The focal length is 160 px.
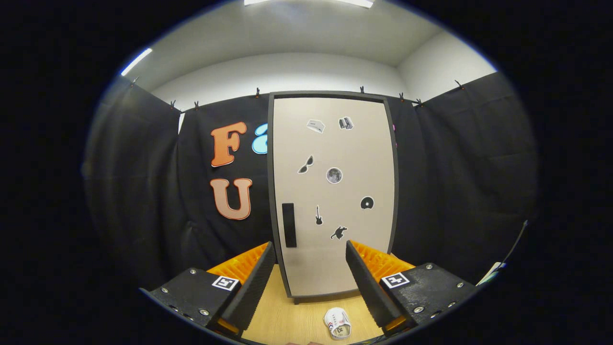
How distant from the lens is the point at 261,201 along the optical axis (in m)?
0.899

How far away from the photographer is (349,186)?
16.29 inches

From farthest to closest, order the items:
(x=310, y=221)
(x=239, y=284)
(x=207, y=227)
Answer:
1. (x=207, y=227)
2. (x=310, y=221)
3. (x=239, y=284)

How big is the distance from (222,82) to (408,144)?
1.641 m

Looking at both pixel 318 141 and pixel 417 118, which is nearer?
pixel 318 141

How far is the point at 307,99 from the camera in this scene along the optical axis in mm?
406

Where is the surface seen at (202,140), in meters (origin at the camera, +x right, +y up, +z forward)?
(-0.777, 0.314, 0.902)

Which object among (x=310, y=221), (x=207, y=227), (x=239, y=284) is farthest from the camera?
(x=207, y=227)

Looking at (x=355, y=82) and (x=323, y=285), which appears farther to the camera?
(x=355, y=82)

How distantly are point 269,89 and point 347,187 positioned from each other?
1.094 m

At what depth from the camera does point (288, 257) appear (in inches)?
15.66

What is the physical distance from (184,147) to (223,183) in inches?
20.42

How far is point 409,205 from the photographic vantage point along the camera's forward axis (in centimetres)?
88.0

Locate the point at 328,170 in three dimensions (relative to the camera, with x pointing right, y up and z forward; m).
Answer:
(0.046, 0.025, 0.409)

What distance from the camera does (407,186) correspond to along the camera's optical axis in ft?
2.913

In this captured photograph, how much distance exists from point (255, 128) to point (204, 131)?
421 mm

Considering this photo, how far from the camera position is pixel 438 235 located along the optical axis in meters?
0.826

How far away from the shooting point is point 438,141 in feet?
2.709

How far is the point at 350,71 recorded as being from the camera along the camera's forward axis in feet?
3.473

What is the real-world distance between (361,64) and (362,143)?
1.378m

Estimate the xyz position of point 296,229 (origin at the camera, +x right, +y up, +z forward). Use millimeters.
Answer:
(-40, -156, 402)

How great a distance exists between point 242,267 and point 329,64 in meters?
1.607

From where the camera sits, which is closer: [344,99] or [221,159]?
[344,99]
